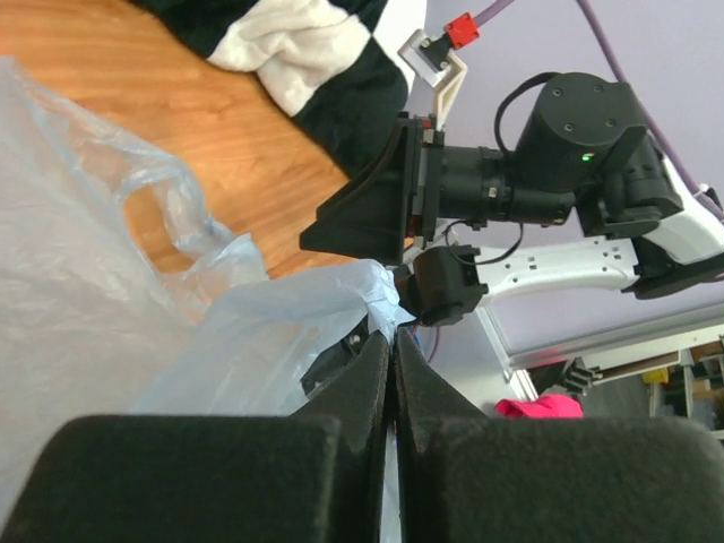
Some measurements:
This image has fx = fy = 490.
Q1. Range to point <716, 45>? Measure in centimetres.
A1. Around 61.5 centimetres.

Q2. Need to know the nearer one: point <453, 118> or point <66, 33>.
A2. Point <66, 33>.

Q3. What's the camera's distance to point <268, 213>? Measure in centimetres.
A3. Around 55.5 centimetres.

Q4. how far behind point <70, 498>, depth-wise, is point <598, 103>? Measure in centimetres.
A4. Around 26.4 centimetres.

